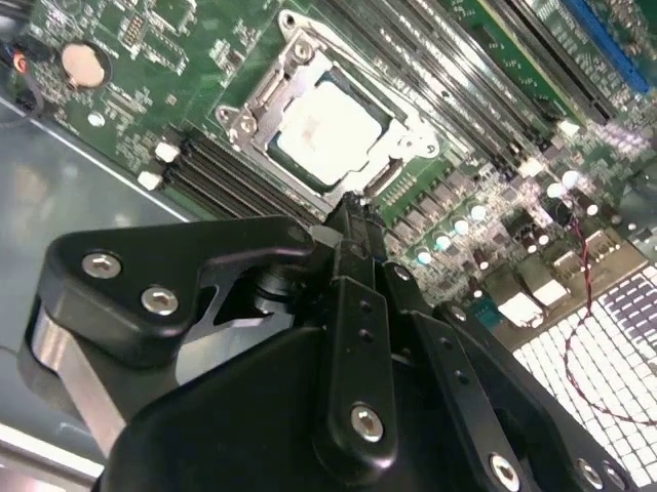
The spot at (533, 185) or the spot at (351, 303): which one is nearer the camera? The spot at (351, 303).
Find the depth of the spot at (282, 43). Approximately 191 millimeters.
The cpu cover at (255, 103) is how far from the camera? Approximately 201 millimeters.
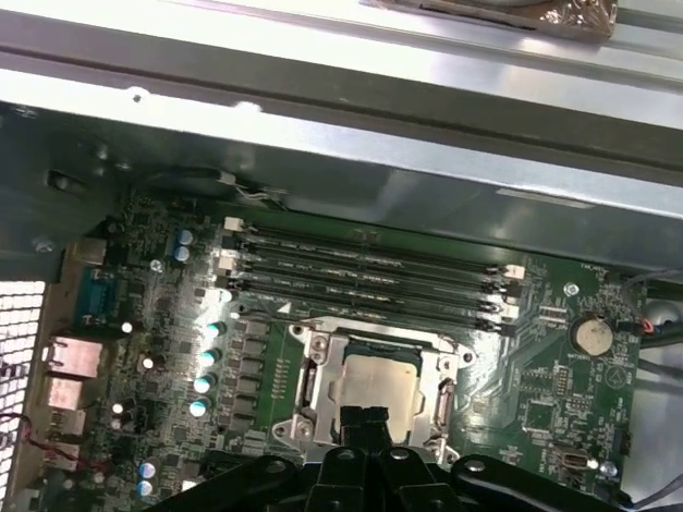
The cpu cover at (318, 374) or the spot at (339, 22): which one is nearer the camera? The cpu cover at (318, 374).
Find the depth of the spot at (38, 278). Approximately 190 millimeters.
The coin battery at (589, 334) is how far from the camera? Approximately 234 millimeters.
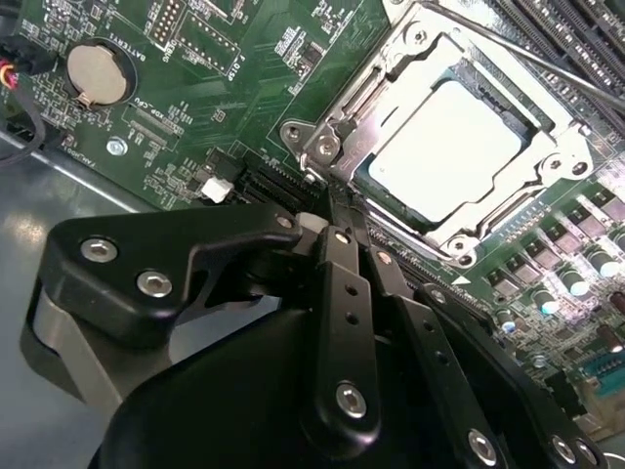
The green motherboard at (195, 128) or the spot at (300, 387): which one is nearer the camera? The spot at (300, 387).
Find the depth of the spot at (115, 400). Approximately 61 millimeters.
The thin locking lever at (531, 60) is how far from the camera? Approximately 125 millimeters.
